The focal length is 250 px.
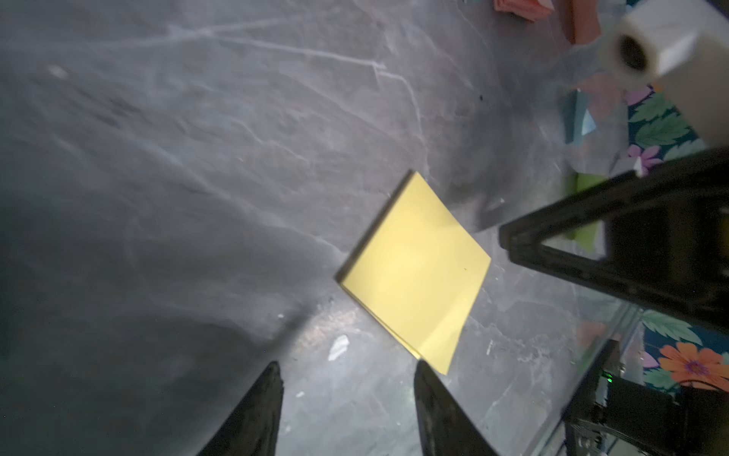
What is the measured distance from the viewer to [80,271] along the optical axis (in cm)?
7.6

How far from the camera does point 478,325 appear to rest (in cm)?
19.2

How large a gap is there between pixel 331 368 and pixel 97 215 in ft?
0.346

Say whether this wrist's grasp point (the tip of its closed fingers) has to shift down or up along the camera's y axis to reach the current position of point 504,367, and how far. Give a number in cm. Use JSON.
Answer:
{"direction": "down", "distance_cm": 5.8}

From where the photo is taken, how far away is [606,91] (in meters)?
0.369

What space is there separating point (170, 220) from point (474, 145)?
19.0 centimetres

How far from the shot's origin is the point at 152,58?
8.4cm

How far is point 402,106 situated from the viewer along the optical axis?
0.147 m

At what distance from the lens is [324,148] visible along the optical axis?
0.390ft

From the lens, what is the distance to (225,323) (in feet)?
0.318

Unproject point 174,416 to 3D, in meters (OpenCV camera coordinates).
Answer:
(-0.062, 0.061, 0.089)

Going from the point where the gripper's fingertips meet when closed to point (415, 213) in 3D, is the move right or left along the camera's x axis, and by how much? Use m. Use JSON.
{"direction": "right", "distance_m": 0.037}

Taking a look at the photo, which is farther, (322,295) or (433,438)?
(322,295)

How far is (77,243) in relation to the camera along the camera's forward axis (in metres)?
0.075

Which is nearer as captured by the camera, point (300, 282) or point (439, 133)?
point (300, 282)

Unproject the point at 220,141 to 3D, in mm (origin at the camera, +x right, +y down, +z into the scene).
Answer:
(-49, -31, 95)

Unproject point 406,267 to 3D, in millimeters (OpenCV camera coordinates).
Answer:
(31, 20, 146)

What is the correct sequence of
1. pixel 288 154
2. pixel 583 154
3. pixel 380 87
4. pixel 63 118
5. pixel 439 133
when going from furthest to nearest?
pixel 583 154, pixel 439 133, pixel 380 87, pixel 288 154, pixel 63 118

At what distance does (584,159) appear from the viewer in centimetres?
31.9

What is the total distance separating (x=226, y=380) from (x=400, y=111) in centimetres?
14.8

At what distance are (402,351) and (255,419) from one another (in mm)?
102

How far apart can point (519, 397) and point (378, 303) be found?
196 millimetres

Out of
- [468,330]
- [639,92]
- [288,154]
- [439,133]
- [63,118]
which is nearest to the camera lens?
[63,118]

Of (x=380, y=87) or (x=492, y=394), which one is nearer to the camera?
(x=380, y=87)

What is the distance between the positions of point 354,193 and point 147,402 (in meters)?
0.108

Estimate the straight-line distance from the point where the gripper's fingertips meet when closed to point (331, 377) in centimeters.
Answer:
3.4

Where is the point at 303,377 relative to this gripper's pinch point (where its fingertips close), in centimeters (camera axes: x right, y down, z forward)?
(-2.2, 1.2, 2.0)
